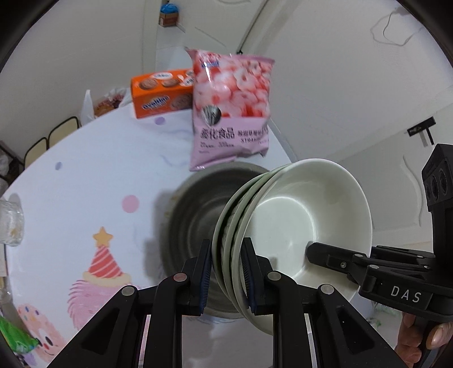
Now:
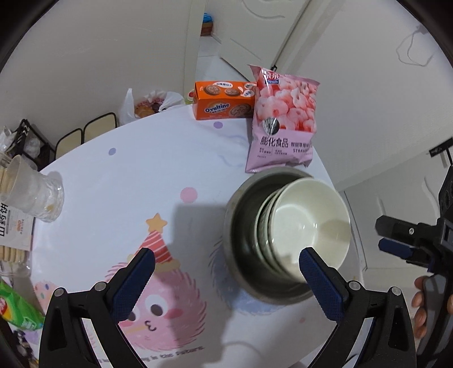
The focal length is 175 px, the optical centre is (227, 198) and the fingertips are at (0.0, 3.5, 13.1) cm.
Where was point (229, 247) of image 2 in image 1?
[168, 260]
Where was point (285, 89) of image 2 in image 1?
[227, 70]
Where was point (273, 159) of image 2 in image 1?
[218, 153]
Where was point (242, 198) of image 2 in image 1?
[178, 204]
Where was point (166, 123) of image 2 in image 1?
[106, 128]
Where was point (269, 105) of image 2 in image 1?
[207, 91]
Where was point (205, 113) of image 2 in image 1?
[144, 110]
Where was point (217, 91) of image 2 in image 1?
[154, 84]
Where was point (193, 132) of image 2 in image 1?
[133, 132]
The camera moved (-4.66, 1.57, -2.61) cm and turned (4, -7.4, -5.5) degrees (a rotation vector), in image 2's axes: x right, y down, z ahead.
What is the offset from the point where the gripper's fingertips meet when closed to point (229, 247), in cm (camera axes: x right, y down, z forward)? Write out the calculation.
Match in image 1: (168, 260)
Lens distortion: too large to triangulate
Depth by eye ≈ 18.6 cm
Right of the camera = (x - centre x) * depth / focal length = (229 - 227) * 18.6 / 175 = 0.2 cm
Down from the camera = (y - centre y) * depth / focal length = (247 - 198) * 18.6 / 175 = 5.2 cm
From the fingertips = (right, down, depth) - fingertips = (0.2, 5.2, 18.6) - (0.0, 3.5, 13.1) = (0.2, 1.7, 5.5) cm
Between the fingers? no
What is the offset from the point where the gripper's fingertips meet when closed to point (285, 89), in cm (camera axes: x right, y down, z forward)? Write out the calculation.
Match in image 1: (227, 70)
Lens distortion: too large to triangulate
Depth by eye ≈ 20.2 cm
Right of the camera ≈ 8.3 cm
Down from the camera ≈ -15.6 cm
From the fingertips = (right, down, depth) - fingertips = (8.3, -15.6, 20.2) - (0.0, 3.5, 13.1) = (8.3, -19.1, 7.1) cm
Between the fingers? no
